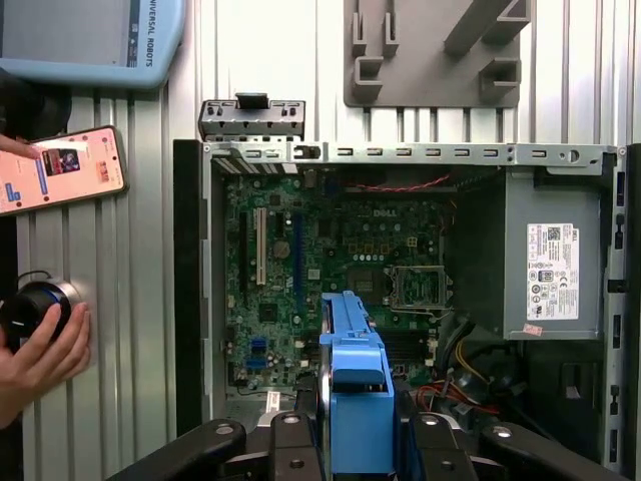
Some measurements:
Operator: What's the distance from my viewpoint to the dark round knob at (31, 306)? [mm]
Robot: approximately 427 millimetres
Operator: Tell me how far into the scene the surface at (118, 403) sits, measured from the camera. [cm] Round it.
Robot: approximately 47 centimetres
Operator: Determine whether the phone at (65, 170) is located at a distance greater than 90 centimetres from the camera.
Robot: no
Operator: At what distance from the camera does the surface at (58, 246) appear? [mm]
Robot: approximately 467 millimetres
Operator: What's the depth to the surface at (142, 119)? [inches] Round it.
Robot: approximately 18 inches
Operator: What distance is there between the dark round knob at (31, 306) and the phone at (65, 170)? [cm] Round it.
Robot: approximately 16 centimetres
